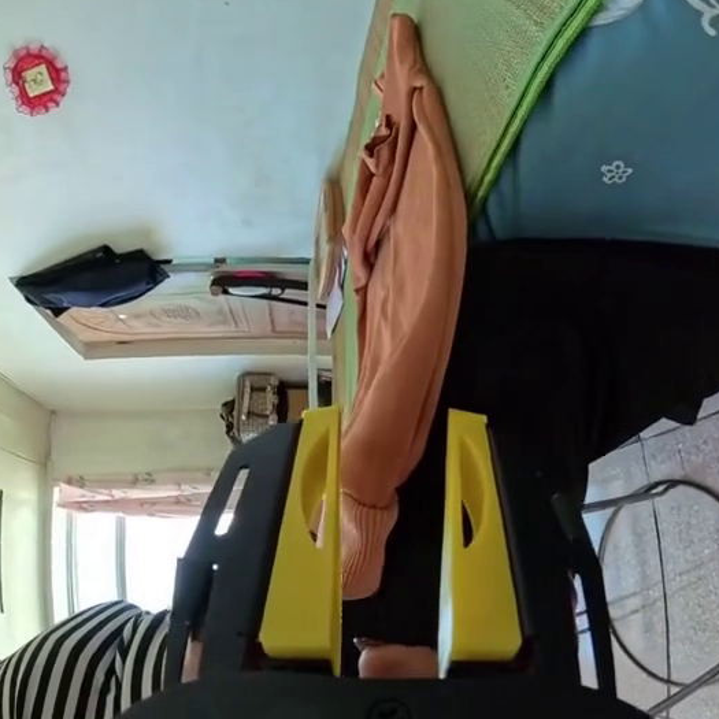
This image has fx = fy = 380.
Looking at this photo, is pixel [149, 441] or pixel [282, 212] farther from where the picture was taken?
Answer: pixel [149, 441]
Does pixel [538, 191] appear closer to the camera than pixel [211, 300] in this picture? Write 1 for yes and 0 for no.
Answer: 1
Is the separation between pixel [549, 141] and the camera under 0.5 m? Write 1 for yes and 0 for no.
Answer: 1
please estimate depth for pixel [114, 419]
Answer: approximately 3.11 m
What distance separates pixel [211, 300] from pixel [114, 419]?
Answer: approximately 2.00 m
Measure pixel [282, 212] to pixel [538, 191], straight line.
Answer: approximately 1.42 m
